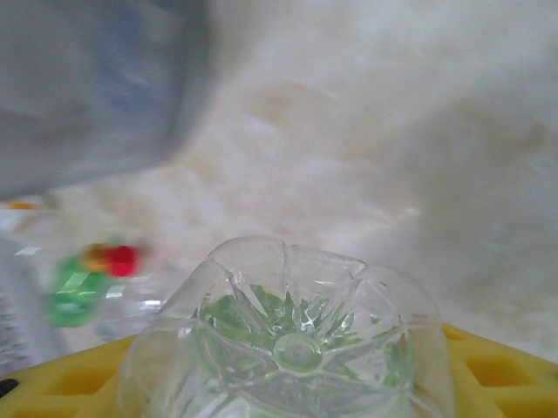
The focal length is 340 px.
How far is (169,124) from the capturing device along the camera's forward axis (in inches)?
9.78

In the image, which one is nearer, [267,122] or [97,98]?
[97,98]

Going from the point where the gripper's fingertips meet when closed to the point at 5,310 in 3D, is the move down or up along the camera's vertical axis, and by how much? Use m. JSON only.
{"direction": "down", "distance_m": 0.150}

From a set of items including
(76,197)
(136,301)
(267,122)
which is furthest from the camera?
(76,197)

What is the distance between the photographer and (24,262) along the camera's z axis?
0.691 m

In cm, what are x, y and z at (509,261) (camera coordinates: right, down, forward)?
(11.5, 2.5, 17.0)

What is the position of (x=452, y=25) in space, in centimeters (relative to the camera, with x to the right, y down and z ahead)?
(8.2, -8.9, 16.1)

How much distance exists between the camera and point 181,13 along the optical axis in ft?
0.718

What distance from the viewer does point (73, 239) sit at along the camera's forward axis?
1.547 ft

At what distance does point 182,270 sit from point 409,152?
0.786ft

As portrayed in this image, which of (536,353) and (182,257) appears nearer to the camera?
(536,353)

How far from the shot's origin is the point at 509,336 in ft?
0.583

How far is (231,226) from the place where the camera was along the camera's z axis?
0.922ft

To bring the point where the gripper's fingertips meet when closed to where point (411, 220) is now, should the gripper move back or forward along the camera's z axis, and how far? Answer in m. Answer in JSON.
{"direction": "forward", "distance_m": 0.101}

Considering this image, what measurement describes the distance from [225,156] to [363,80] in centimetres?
12.0

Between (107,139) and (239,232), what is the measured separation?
116 millimetres

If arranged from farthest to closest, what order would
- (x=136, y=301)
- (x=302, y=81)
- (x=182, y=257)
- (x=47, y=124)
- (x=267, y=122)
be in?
(x=136, y=301) → (x=182, y=257) → (x=267, y=122) → (x=302, y=81) → (x=47, y=124)

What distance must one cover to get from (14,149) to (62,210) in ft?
1.109

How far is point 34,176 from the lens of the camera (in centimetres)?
20.2

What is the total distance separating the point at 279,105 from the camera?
0.227 meters

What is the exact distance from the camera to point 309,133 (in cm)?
21.9

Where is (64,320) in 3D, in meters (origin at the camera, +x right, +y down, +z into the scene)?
(-0.264, 0.133, 0.417)

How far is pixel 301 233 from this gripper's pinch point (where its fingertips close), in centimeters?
15.0

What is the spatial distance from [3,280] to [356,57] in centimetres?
77.3

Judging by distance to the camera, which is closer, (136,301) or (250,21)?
(250,21)

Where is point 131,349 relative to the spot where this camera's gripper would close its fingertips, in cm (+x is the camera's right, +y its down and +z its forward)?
(-3.3, -0.5, -1.9)
